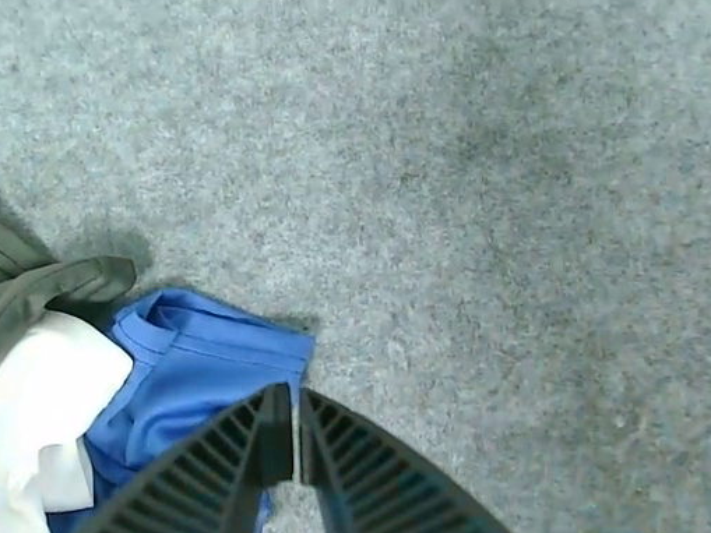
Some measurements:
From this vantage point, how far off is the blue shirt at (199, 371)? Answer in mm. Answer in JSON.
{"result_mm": 275}

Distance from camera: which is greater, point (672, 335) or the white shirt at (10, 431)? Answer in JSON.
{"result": "point (672, 335)"}

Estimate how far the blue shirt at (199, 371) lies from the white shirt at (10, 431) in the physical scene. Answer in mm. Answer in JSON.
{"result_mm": 77}

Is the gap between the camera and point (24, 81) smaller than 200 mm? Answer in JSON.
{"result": false}

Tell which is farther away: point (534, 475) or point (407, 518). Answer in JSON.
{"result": "point (534, 475)"}

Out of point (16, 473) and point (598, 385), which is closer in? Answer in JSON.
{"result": "point (16, 473)"}

